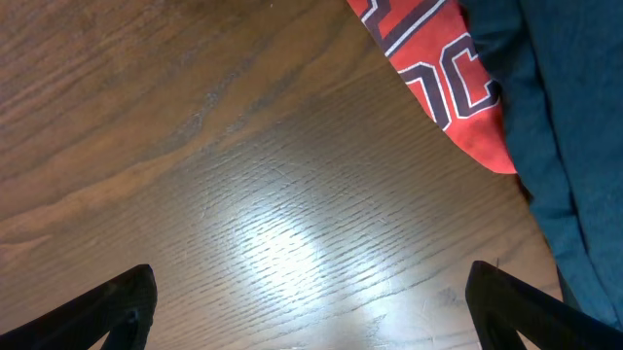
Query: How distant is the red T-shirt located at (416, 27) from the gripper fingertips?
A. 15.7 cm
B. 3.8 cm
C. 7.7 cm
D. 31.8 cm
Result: A
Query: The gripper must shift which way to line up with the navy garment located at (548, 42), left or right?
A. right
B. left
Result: A
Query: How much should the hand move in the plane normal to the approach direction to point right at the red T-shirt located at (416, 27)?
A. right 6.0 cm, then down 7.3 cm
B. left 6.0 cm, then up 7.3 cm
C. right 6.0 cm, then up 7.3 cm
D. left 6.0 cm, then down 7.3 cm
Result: C
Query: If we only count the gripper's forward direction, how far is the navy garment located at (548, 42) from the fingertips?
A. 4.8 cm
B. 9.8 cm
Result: B
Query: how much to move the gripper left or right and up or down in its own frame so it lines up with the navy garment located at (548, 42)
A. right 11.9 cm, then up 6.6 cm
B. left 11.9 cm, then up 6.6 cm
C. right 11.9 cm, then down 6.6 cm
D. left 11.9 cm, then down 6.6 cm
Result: A
